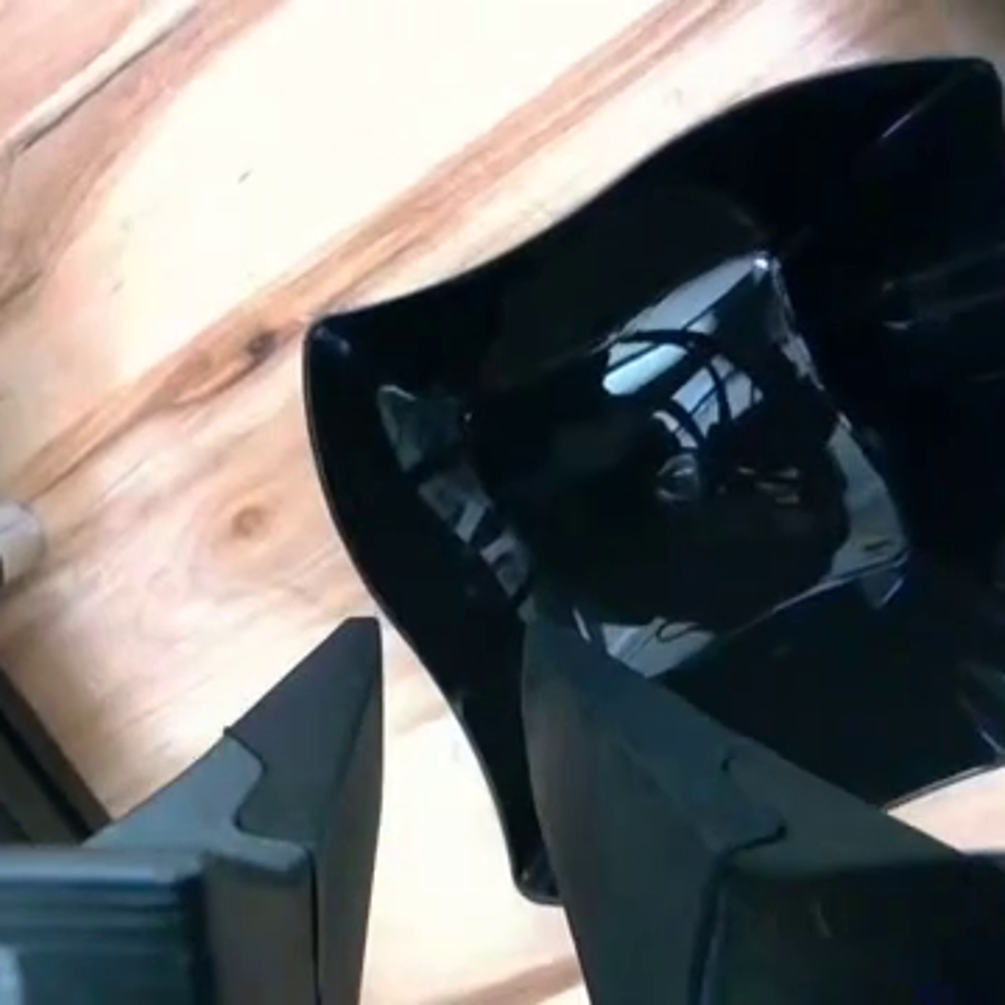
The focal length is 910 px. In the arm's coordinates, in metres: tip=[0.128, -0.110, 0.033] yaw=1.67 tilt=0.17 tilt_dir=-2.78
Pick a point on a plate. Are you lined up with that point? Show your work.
Plate: pixel (752, 445)
Going straight down, the gripper lands at: (454, 587)
Offset right in the image ≈ 0.046 m
Offset up in the image ≈ 0.024 m
Image right, in the arm's axes = (cos(yaw), sin(yaw)) = (cos(1.67), sin(1.67)) = (-0.099, 0.995)
Image up, in the arm's axes = (-sin(yaw), cos(yaw)) = (-0.995, -0.099)
Move = offset right × image right + offset up × image up = 0.046 × (-0.099, 0.995) + 0.024 × (-0.995, -0.099) = (-0.028, 0.043) m
Goal = tip + move = (0.128, -0.110) + (-0.028, 0.043) = (0.100, -0.067) m
Distance to move = √((-0.028)² + 0.043²) = 0.051 m
Lined up (within 0.02 m)? 0.051 ≥ 0.02, so no
